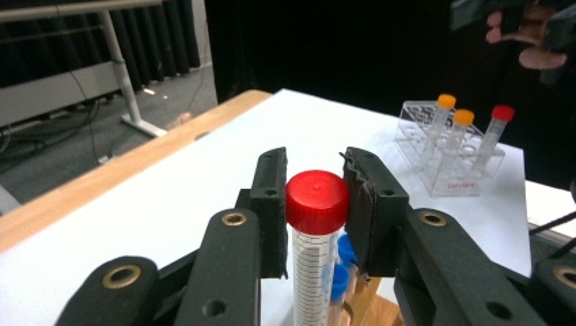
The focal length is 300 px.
[request] Depth to point (572,144), please. [meters]
[reply] 0.997 m.
[request] Do you think point (169,166) or point (169,22) is closer to the camera?
[reply] Point (169,166).
[request] How far into the scene is point (408,257), counting from the camera in meters?
[reply] 0.061 m.
[request] Tell me the distance between the camera and point (22,285). [meters]
[reply] 0.290 m.
[request] the depth at point (514,72) in meters?
[reply] 0.926 m.
[request] Let me know the depth of point (132,67). [meters]
[reply] 2.146 m.
[request] Give an estimate of the distance between point (169,22) and point (22,285). [meters]
[reply] 2.445 m.
